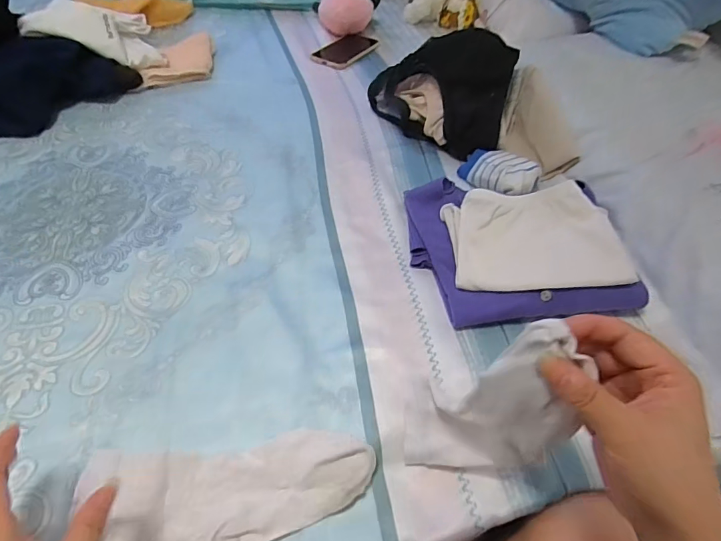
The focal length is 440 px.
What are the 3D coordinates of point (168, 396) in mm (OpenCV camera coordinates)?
(-177, 116, 407)

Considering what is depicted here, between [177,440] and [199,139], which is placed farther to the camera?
[199,139]

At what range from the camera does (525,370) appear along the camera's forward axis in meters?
0.267

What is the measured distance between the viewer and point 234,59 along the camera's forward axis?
0.819 metres

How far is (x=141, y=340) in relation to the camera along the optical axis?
443 millimetres

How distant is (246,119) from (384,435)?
529mm

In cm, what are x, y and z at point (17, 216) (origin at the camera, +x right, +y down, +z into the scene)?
(-41.7, -6.5, 53.6)

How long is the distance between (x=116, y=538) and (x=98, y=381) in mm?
142

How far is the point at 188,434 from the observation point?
0.383 meters

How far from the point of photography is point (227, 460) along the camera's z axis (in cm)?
37.5

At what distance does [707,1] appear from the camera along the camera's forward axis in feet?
2.151

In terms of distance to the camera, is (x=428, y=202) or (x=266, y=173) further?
(x=266, y=173)

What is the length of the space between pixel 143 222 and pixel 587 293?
0.525 m

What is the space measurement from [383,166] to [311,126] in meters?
0.147

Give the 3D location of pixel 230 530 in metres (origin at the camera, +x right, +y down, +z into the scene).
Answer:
(-0.101, 0.202, 0.343)

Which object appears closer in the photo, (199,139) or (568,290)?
(568,290)

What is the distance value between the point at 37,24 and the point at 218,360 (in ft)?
2.133

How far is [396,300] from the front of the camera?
1.628 feet

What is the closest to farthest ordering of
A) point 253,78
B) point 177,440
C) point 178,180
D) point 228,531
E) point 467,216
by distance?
1. point 228,531
2. point 177,440
3. point 467,216
4. point 178,180
5. point 253,78

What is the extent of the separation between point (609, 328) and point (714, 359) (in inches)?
10.81

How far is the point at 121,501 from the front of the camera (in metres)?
0.340

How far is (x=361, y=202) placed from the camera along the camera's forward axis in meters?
0.594

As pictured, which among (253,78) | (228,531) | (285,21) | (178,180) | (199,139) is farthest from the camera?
(285,21)
